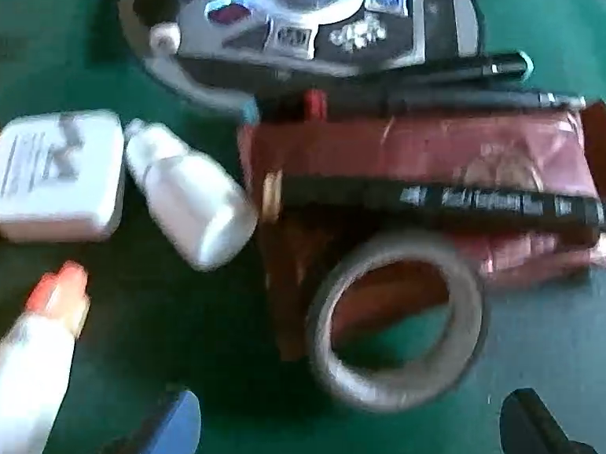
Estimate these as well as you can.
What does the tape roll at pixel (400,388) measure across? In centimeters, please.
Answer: ~5.6 cm
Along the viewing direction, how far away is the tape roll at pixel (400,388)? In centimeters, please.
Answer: ~14.9 cm
